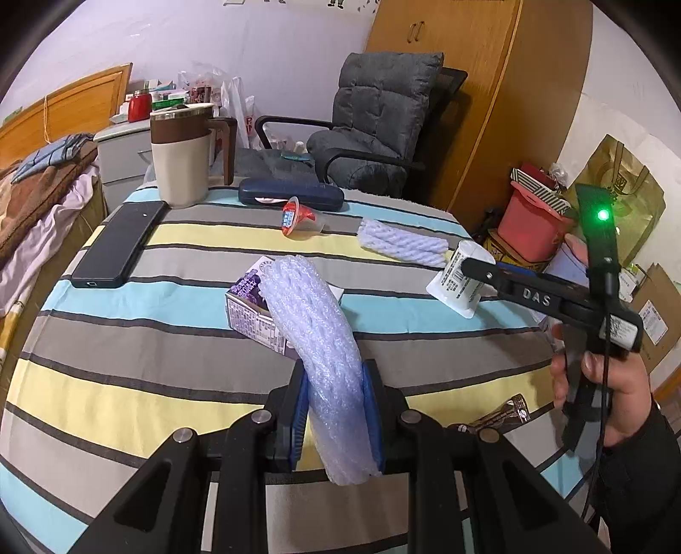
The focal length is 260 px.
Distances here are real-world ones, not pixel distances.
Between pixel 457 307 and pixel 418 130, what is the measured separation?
17.15 inches

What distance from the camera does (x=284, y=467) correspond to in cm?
6.4

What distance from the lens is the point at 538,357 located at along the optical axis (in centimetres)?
23.8

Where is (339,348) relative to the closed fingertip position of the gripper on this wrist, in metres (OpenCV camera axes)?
(0.001, -0.014, -0.022)

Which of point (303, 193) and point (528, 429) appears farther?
point (303, 193)

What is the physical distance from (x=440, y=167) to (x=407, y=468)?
2.522 feet

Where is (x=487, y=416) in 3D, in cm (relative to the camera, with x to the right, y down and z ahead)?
(11.4, 8.8, 16.1)

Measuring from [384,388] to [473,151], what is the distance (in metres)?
0.713

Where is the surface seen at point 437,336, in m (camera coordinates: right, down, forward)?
(0.092, 0.034, 0.228)

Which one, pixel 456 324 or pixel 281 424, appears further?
pixel 456 324

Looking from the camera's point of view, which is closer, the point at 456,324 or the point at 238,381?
the point at 238,381

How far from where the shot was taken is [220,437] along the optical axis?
7.1cm

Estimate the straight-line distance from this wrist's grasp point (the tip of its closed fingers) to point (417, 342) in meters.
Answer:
0.111

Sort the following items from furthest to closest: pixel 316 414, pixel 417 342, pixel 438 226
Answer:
1. pixel 438 226
2. pixel 417 342
3. pixel 316 414

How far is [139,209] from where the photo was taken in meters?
0.256

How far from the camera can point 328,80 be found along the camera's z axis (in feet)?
2.815

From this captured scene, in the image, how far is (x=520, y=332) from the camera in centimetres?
26.0

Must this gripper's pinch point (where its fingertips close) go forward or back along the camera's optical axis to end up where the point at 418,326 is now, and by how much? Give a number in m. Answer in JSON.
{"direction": "forward", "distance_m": 0.102}

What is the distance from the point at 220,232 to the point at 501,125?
741mm

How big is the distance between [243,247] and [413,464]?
0.815 ft

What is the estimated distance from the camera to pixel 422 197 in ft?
2.396

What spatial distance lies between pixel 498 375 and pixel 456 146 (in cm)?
63.9

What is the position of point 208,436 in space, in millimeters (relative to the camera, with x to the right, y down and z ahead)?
(-42, 45, 70)

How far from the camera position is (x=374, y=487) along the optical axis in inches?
4.94

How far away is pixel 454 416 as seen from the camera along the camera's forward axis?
17.1 cm

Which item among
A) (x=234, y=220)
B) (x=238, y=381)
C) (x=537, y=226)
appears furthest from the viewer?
(x=537, y=226)

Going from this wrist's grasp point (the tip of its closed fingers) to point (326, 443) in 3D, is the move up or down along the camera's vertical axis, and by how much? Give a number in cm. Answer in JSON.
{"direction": "down", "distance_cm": 2.8}
